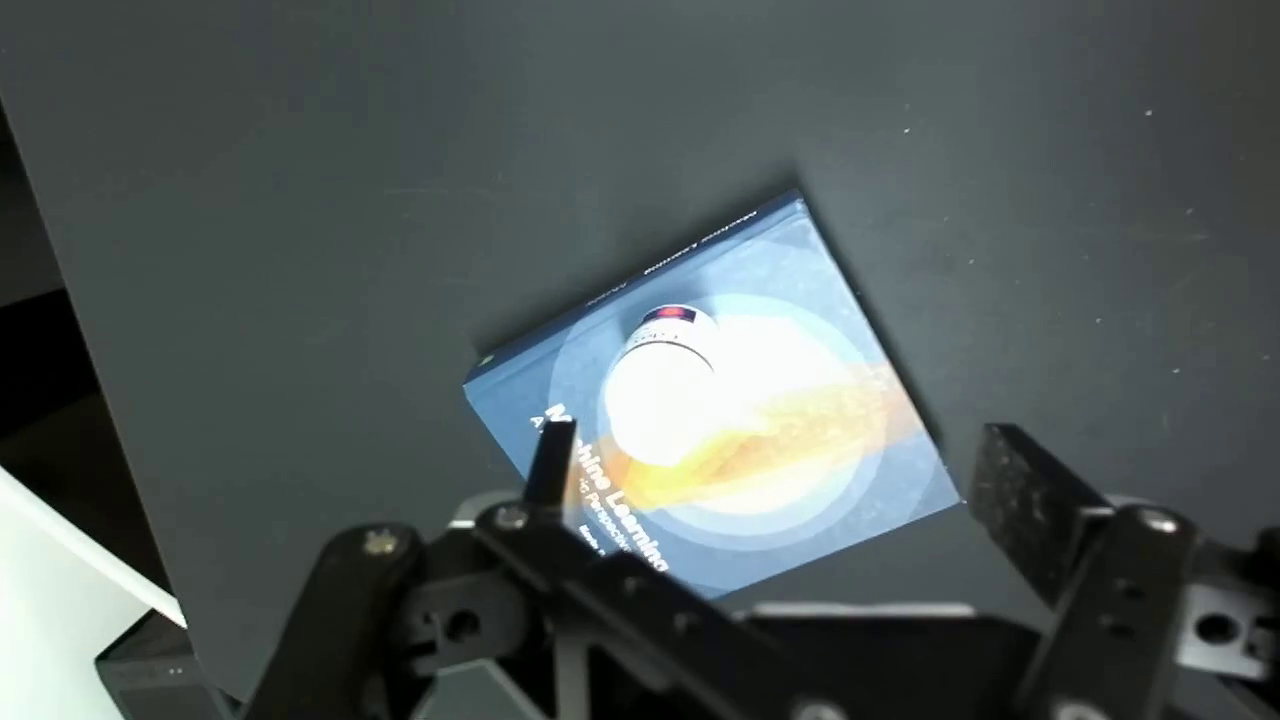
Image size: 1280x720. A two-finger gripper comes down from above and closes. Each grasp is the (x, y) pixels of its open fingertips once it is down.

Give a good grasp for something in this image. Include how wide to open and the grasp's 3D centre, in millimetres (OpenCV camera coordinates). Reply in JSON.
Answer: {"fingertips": [[593, 366], [733, 413]], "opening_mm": 73, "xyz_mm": [10, 13, 365]}

